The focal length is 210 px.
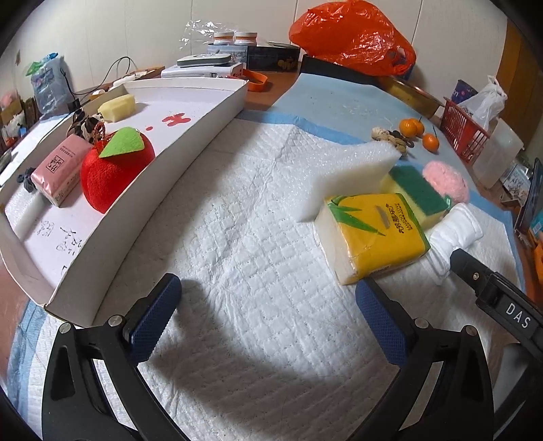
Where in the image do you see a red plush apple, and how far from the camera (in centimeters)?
(112, 169), 10.1 centimeters

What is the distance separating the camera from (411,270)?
0.129 metres

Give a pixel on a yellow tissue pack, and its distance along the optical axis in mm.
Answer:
(373, 237), 111 mm

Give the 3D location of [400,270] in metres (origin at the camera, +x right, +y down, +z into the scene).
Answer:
(0.097, 0.035, 0.129)

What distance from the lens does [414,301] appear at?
0.114 metres

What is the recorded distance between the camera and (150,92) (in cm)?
25.5

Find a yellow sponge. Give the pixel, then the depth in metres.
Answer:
(117, 108), 0.209 metres

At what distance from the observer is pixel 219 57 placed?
27.3 centimetres

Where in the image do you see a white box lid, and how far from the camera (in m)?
[190, 142], 0.151 m

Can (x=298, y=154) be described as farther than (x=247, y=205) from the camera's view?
Yes

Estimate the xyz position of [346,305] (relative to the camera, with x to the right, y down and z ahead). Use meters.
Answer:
(0.046, 0.050, 0.112)

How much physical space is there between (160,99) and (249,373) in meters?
0.364

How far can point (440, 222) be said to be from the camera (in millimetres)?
133

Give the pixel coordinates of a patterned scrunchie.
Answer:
(85,123)

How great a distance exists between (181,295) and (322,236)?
0.093 metres

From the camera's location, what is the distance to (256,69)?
15.50 inches

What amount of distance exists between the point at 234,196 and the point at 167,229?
5.4 cm

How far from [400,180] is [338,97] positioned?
28.3 centimetres

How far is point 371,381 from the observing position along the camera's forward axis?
83mm

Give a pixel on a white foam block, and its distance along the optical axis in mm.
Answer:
[349, 173], 114 mm

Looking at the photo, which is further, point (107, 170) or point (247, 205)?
point (247, 205)

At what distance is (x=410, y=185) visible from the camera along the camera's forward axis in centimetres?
14.6

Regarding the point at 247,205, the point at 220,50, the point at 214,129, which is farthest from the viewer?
the point at 220,50
